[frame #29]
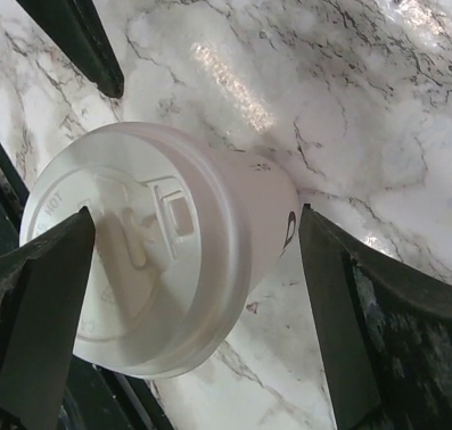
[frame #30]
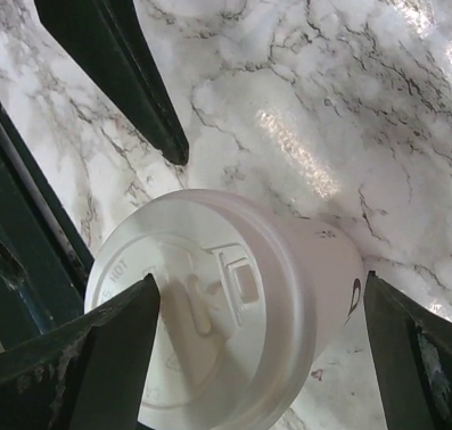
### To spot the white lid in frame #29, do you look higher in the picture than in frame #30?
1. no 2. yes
2

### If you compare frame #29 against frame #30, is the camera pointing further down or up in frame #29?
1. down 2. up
1

